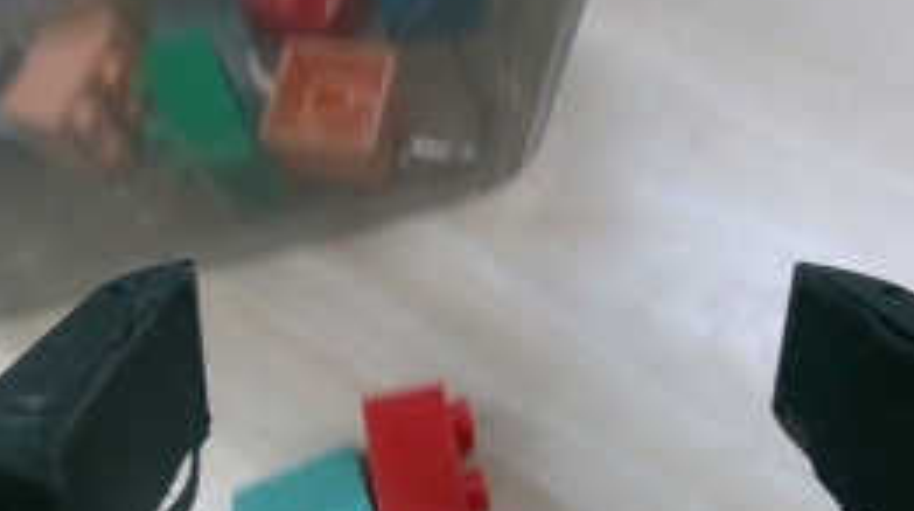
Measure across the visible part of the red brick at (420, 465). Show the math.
Physical span ≈ 2.1 cm
Edge pixels: (369, 477), (465, 456)
Span in the image = √((465 − 369)² + (477 − 456)²) = 98 px
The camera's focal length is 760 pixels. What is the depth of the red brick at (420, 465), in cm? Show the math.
Distance from the camera = focal length × physical span / span in the image = 760 × 2.1 / 98 = 16.3 cm
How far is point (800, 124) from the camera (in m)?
0.224
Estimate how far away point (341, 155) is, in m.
0.175
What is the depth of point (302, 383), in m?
0.206
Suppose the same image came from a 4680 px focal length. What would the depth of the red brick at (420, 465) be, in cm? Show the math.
Distance from the camera = focal length × physical span / span in the image = 4680 × 2.1 / 98 = 100.3 cm
